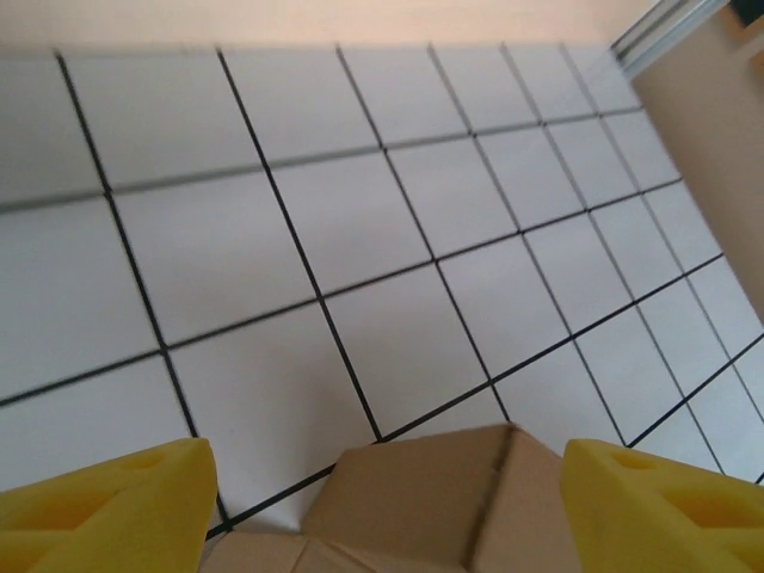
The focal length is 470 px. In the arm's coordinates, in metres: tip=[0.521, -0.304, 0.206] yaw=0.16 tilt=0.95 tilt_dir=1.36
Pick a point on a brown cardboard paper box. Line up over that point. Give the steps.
Brown cardboard paper box: pixel (468, 500)
Where the gripper would land: (222, 475)
Error right in the image ≈ 0.059 m
Error up in the image ≈ -0.009 m
Image right, in the arm's axes = (cos(yaw), sin(yaw)) = (cos(0.16), sin(0.16)) = (0.987, 0.159)
Image up, in the arm's axes = (-sin(yaw), cos(yaw)) = (-0.159, 0.987)
Move = error right × image right + error up × image up = 0.059 × (0.987, 0.159) + (-0.009) × (-0.159, 0.987) = (0.060, 0.000) m
Target = tip + move = (0.521, -0.304) + (0.060, 0.000) = (0.581, -0.304) m
Distance to move = √(0.060² + 0.000²) = 0.060 m
Lined up already (within 0.02 m)? 0.060 ≥ 0.02, so no
